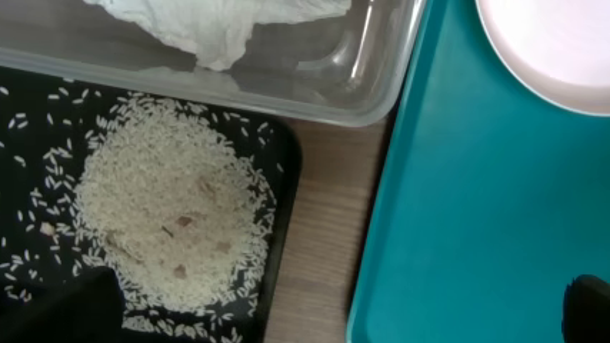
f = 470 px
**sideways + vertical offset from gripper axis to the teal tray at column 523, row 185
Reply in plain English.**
Move the gripper 12.4 centimeters to the right and 10.5 centimeters down.

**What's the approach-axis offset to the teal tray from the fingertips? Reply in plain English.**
20.4 centimeters in the pointing direction.

